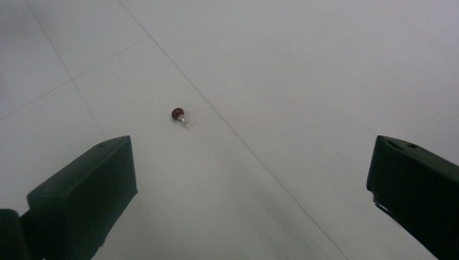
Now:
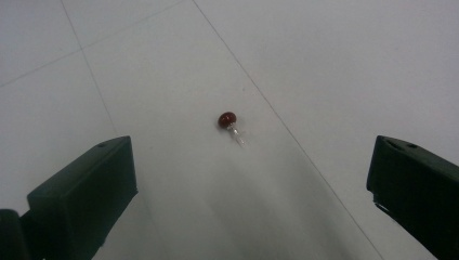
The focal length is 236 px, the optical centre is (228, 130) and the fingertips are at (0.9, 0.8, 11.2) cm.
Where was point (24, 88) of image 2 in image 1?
[30, 111]
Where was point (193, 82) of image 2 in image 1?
[153, 92]
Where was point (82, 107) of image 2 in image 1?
[76, 119]
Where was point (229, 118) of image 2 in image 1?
[178, 112]
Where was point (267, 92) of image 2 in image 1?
[205, 93]
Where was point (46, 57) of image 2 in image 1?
[45, 88]
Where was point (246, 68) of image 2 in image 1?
[190, 79]
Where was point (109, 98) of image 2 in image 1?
[96, 111]
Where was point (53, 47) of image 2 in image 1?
[50, 80]
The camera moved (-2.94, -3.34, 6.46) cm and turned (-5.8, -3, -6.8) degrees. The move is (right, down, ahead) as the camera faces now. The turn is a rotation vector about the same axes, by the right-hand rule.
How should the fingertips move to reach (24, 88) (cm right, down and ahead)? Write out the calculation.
In image 1: (30, 111)
Lens distortion: small
Corrected for the turn = (30, 111) rotated by (5.8, 3, 6.8) degrees = (52, 66)
Parallax in x = 52 - 24 = 28 px
Pixels from centre = 52 - 228 = -176 px
Depth = (focal length * move right - pixels from centre * move ahead) / parallax = (236 * (-2.94) - (-176) * 6.46) / 28 = (-693.84 - (-1136.96)) / 28 = 443.12 / 28 = 15.8 cm
Right of the camera: about -13.8 cm
Down from the camera: about -2.9 cm
From the fingertips = (right, down, depth) - fingertips = (-13.8, -2.9, 15.8) - (0.9, 0.8, 11.2) = (-14.7, -3.7, 4.6) cm
Would closing now pinch that exact spot? no
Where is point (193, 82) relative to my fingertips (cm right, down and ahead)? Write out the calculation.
In image 1: (153, 92)
Lens distortion: small
Corrected for the turn = (153, 92) rotated by (5.8, 3, 6.8) degrees = (171, 60)
Parallax in x = 171 - 193 = -22 px
Pixels from centre = 171 - 228 = -57 px
Depth = (focal length * move right - pixels from centre * move ahead) / parallax = (236 * (-2.94) - (-57) * 6.46) / (-22) = (-693.84 - (-368.22)) / (-22) = -325.62 / (-22) = 14.8 cm
Right of the camera = (x - centre x) * depth / focal length = (193 - 228) * 14.8 / 236 = -2.2 cm
Down from the camera = (y - centre y) * depth / focal length = (82 - 130) * 14.8 / 236 = -3.0 cm
From the fingertips = (right, down, depth) - fingertips = (-2.2, -3.0, 14.8) - (0.9, 0.8, 11.2) = (-3.1, -3.8, 3.6) cm
Would closing now pinch that exact spot? no
